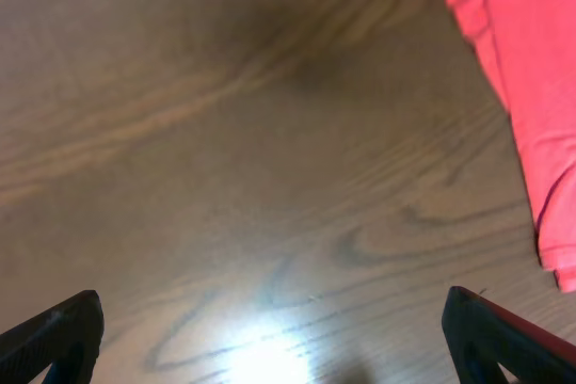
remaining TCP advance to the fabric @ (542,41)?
Approx. 30.4 centimeters

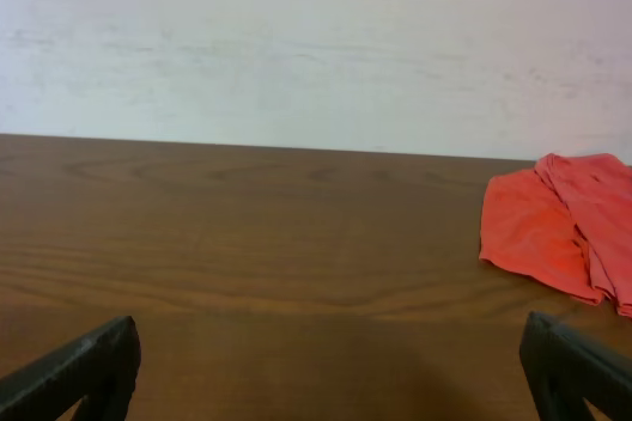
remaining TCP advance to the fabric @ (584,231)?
Approx. 30.7 centimeters

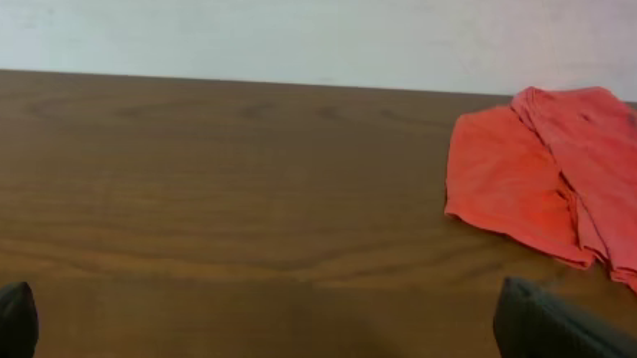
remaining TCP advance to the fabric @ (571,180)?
Approx. 30.7 centimeters

